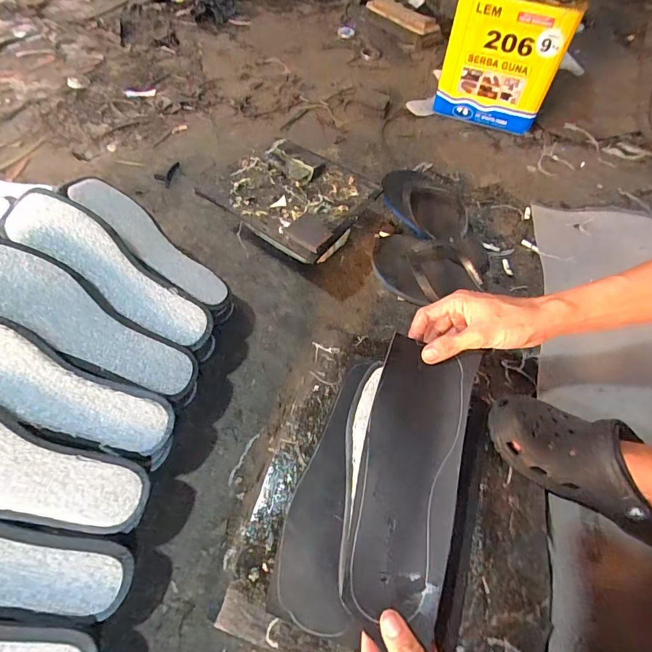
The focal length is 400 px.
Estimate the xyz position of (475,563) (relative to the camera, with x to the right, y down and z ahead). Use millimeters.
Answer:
(152, 236, 416)

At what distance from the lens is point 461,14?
73.9cm

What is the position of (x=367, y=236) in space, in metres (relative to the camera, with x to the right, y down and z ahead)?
(0.076, -0.164, 0.702)

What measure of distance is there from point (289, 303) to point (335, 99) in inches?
23.04

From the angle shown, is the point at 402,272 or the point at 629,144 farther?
the point at 629,144

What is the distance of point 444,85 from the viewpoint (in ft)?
2.824

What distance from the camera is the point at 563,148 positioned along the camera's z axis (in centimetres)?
83.5

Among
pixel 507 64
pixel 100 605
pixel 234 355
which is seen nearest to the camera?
pixel 100 605

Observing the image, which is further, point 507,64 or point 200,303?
point 507,64

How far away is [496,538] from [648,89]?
4.011ft

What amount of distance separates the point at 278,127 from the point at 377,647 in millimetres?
860

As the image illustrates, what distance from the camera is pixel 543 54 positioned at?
2.438 feet

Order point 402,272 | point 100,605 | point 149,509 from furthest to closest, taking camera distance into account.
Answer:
point 402,272 → point 149,509 → point 100,605

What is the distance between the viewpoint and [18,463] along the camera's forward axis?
39.0 centimetres

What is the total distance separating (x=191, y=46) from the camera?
0.967 metres

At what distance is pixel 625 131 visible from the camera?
87.8 centimetres

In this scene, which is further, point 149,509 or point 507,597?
point 149,509

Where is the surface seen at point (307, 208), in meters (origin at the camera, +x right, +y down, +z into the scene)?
(-0.027, -0.178, 0.586)

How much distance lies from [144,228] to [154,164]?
323 millimetres

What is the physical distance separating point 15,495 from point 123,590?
0.430ft

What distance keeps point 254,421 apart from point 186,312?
164mm

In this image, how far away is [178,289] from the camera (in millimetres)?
510

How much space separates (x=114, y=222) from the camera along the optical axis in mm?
518
